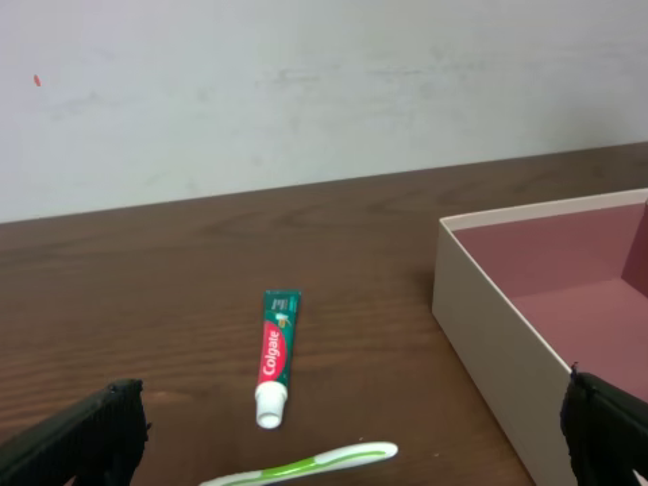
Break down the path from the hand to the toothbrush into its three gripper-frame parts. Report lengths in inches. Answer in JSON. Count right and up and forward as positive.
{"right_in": 0.3, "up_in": -6.1, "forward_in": 4.2}
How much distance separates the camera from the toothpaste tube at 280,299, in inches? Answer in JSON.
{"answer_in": 15.2}
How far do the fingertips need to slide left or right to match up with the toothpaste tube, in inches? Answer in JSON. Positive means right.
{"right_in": -2.3}
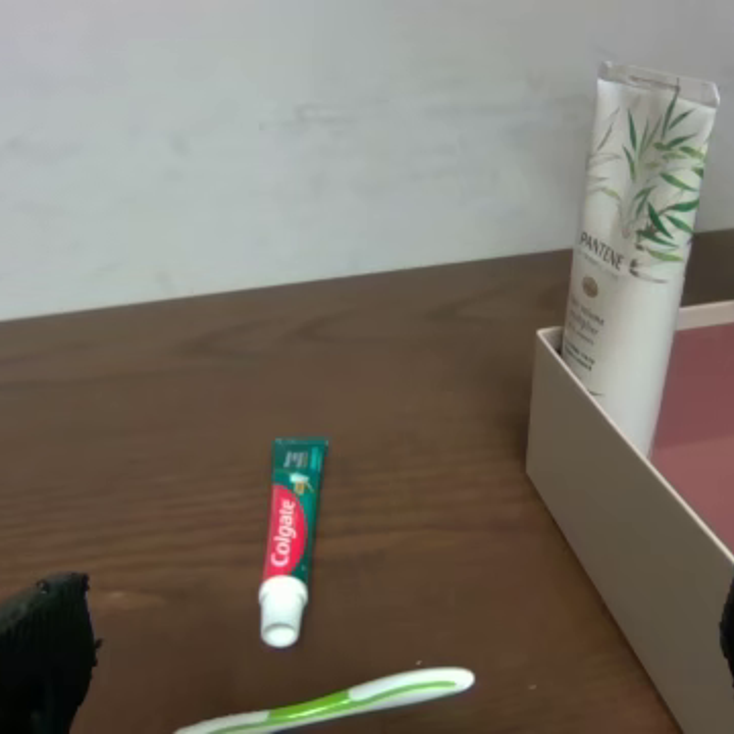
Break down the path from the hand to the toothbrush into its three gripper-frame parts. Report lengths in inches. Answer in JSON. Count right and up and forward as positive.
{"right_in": 0.3, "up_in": -6.1, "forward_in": 4.3}
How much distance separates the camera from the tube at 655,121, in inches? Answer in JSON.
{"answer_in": 9.8}
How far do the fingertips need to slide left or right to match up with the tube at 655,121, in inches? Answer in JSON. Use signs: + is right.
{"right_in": 3.9}
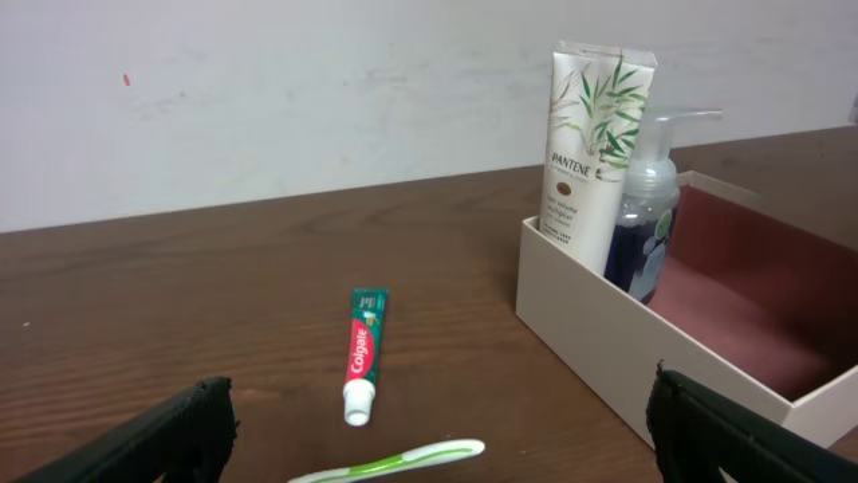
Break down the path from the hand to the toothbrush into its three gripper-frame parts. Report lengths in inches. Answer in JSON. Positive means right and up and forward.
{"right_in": 0.3, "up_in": -6.1, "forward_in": 4.2}
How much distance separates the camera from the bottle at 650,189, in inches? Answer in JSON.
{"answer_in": 12.0}
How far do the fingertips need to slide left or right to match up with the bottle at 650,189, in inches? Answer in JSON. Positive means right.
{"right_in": 6.0}
